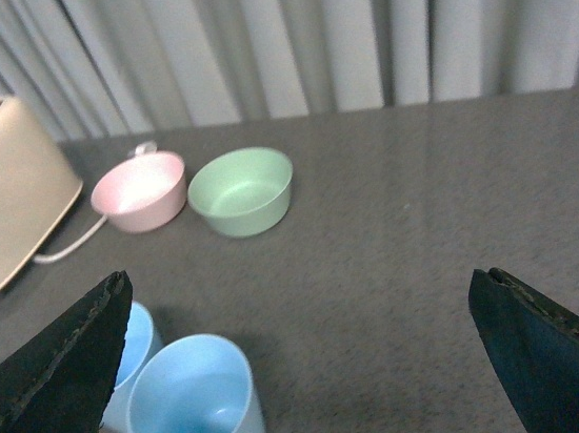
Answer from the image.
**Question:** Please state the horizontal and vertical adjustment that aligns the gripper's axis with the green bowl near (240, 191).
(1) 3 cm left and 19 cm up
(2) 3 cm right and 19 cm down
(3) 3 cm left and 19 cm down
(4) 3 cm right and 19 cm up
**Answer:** (3) 3 cm left and 19 cm down

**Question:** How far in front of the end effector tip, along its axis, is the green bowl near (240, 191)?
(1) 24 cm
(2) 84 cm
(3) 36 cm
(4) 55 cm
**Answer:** (3) 36 cm

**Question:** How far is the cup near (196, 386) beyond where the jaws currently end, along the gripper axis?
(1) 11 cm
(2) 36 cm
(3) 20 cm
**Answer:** (1) 11 cm

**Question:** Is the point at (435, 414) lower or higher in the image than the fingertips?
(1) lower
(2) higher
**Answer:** (1) lower

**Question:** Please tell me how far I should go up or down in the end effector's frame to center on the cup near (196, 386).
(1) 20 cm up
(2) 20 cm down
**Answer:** (2) 20 cm down

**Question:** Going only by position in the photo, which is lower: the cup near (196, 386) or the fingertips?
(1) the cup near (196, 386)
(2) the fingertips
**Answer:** (1) the cup near (196, 386)

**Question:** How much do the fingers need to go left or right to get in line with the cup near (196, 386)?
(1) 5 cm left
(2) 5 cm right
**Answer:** (1) 5 cm left

